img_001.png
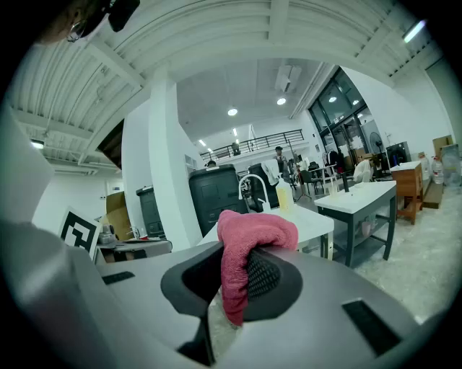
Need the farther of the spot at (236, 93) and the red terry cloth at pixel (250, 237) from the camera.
spot at (236, 93)
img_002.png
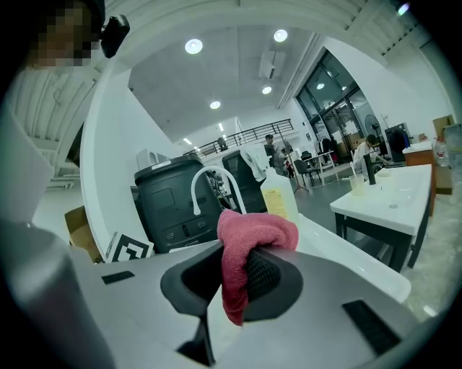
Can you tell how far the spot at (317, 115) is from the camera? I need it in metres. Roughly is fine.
4.1
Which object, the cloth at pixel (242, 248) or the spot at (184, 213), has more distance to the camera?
spot at (184, 213)
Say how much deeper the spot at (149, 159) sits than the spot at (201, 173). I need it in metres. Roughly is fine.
1.2
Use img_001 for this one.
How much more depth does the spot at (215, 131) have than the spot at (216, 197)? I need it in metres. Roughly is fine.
5.0
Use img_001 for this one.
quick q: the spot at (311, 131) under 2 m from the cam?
No
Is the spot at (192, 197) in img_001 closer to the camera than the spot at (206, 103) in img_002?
Yes
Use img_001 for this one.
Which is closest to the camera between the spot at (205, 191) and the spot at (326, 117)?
spot at (205, 191)
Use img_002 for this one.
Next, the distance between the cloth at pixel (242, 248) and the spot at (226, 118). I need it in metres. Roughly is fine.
6.8
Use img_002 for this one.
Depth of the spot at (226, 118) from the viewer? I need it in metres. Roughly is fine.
5.6
